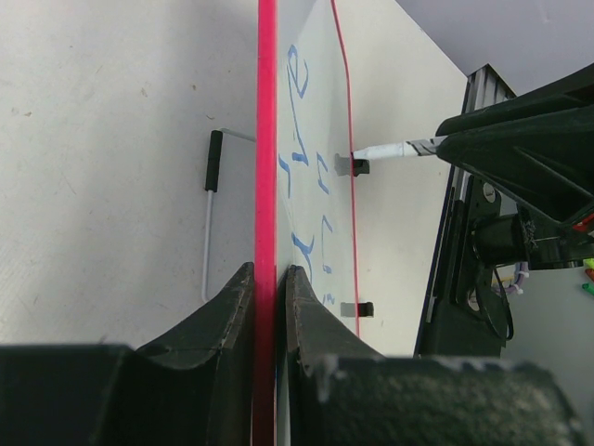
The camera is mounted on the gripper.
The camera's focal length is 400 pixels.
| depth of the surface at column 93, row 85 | 30 cm |
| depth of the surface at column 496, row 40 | 62 cm |
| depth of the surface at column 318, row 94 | 23 cm |
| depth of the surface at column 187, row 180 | 33 cm |
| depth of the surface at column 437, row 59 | 58 cm |
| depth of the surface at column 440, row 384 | 3 cm |
